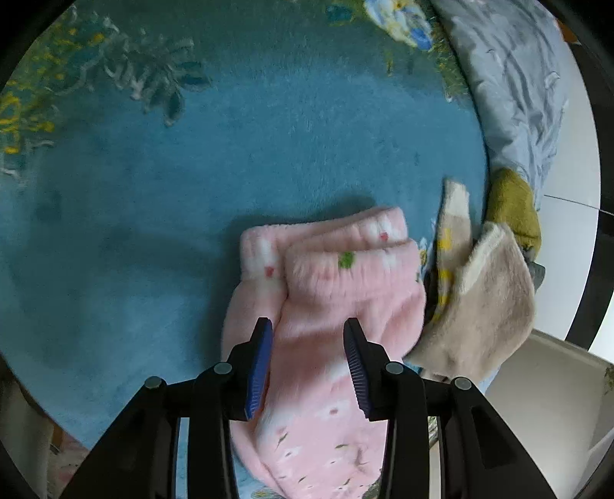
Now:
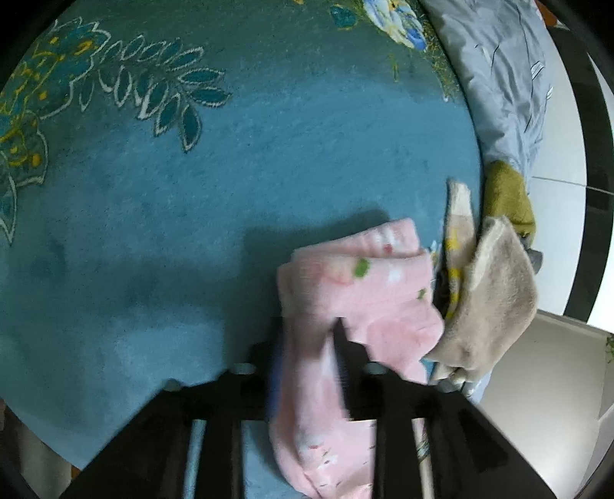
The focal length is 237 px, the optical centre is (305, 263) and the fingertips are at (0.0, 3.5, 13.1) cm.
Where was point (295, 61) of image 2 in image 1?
[279, 51]
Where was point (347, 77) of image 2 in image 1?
[333, 68]
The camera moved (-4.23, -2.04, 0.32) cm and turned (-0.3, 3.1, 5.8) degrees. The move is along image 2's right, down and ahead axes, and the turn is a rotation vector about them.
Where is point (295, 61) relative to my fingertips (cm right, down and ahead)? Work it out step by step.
In image 1: (279, 51)
Lens distortion: too large to triangulate
Depth by eye: about 14.1 cm
Right of the camera: about -0.8 cm
Down from the camera: about -16.6 cm
From the fingertips = (right, down, depth) - fingertips = (-0.8, -16.6, 14.1) - (0.0, 3.5, 13.1) = (-0.8, -20.1, 1.0) cm
Between the fingers? no
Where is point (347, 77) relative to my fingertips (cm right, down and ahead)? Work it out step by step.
In image 1: (333, 68)
Lens distortion: too large to triangulate
Depth by eye: about 17.0 cm
Right of the camera: about 4.0 cm
Down from the camera: about -17.7 cm
From the fingertips = (right, down, depth) - fingertips = (4.0, -17.7, 17.0) - (0.0, 3.5, 13.1) = (4.0, -21.2, 3.9) cm
Between the fingers? no
